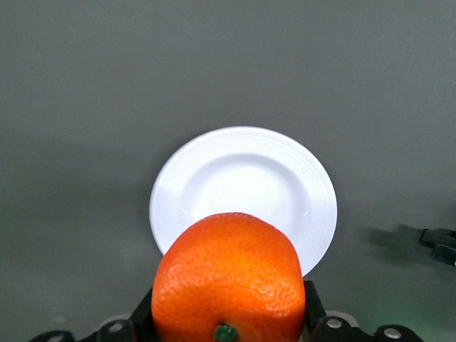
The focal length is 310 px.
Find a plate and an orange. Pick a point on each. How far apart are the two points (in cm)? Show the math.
Plate: pixel (254, 171), depth ≈ 36.3 cm
Orange: pixel (228, 291), depth ≈ 10.9 cm
Offset across the image ≈ 6.1 cm
Depth offset = 36.3 − 10.9 = 25.4 cm
Distance = √(offset across the image² + depth offset²) = √(6.1² + 25.4²) = 26.1 cm
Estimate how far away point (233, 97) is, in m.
0.345
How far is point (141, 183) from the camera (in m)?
0.378
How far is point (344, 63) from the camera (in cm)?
33.5
